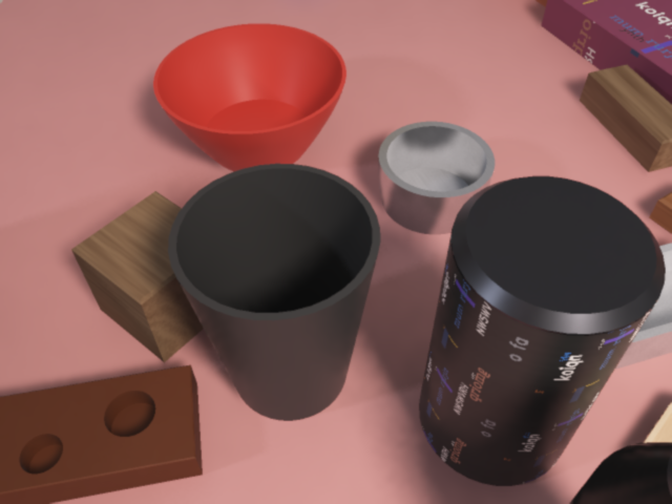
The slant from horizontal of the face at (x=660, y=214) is 90°.
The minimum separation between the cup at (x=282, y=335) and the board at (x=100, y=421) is 1.5 cm.
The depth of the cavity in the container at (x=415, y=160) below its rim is 3.0 cm.
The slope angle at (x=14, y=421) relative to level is 0°.
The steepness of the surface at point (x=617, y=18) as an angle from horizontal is 0°.
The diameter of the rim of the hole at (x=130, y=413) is 2.2 cm.
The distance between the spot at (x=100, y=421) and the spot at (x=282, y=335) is 10.6 cm.
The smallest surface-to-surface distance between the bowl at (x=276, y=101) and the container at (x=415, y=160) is 3.5 cm.
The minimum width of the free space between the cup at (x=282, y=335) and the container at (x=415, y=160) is 7.7 cm.
